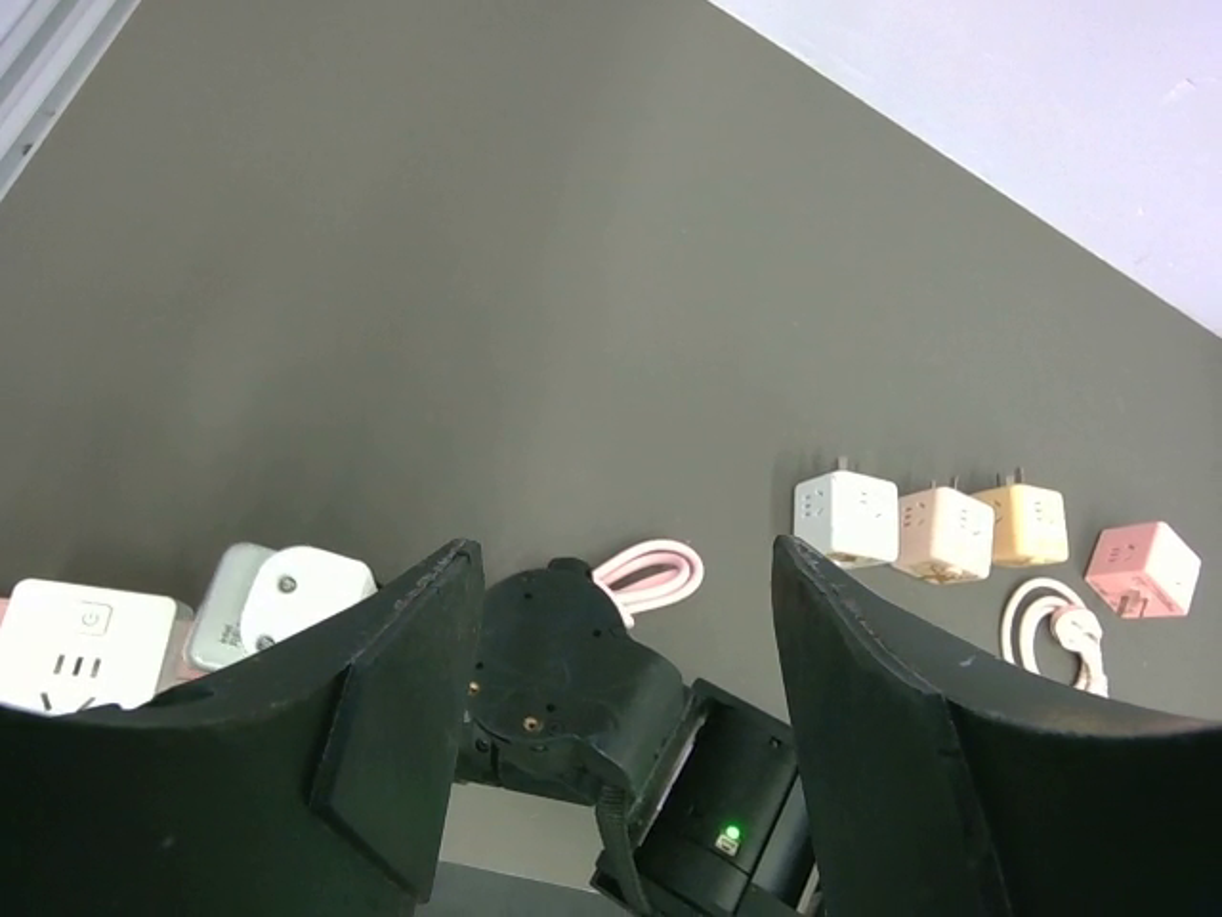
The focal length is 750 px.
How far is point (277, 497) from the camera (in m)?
0.424
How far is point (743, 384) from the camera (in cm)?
57.5
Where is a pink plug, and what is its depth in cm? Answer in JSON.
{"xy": [1142, 572], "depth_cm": 63.2}
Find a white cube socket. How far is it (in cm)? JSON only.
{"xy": [846, 511], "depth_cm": 51.8}
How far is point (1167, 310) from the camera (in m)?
0.850
